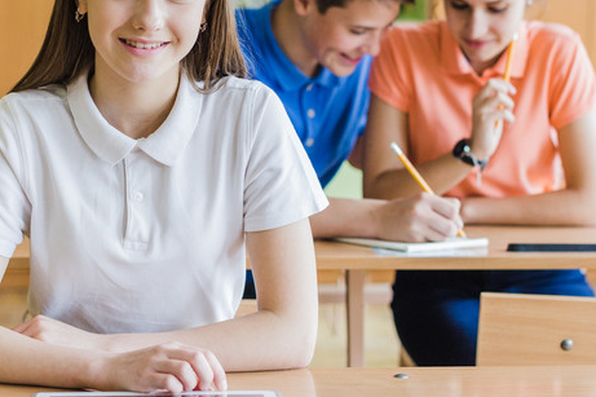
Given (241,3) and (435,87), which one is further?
(241,3)

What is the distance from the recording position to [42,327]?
1199 millimetres

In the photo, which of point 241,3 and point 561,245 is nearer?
point 561,245

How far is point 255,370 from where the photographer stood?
1218mm

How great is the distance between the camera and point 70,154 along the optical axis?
1.34m

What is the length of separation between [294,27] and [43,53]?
0.91 meters

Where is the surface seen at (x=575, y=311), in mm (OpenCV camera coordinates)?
(400, 161, 1466)

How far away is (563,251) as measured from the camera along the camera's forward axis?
1.90 metres

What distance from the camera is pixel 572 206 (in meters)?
2.15

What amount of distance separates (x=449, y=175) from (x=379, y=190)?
0.53 ft

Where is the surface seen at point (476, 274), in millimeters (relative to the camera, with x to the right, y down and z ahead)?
(372, 159, 2114)

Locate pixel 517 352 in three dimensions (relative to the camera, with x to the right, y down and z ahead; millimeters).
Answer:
(315, 221, 1462)

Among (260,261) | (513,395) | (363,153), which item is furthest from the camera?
(363,153)

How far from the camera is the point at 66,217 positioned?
1.33 meters

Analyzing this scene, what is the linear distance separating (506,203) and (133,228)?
1051 mm

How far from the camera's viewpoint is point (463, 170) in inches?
84.5

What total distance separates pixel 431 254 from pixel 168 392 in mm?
901

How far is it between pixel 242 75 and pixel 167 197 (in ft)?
0.85

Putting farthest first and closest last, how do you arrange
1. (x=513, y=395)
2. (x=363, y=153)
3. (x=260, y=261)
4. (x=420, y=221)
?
(x=363, y=153), (x=420, y=221), (x=260, y=261), (x=513, y=395)

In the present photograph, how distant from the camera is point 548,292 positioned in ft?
6.89

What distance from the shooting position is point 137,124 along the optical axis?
139cm

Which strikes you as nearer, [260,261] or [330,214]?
[260,261]

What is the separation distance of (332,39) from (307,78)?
0.15 metres
